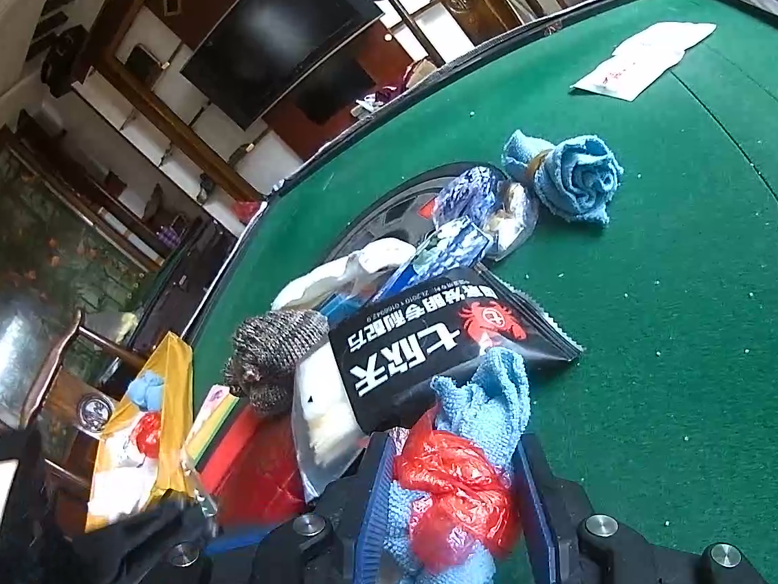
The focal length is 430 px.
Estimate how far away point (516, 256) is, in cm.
22.3
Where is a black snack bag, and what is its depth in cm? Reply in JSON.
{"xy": [440, 326], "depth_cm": 16.5}
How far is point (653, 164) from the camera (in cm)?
20.1
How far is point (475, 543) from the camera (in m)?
0.095
